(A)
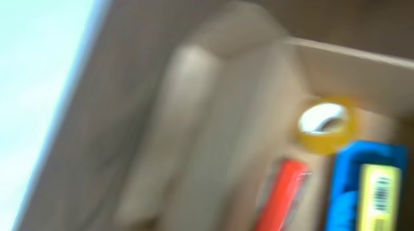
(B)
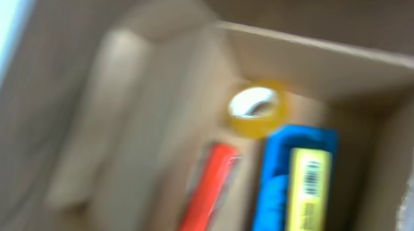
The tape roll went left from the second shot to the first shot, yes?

no

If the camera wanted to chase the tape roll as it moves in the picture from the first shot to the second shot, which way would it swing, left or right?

left

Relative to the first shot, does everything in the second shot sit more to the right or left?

left

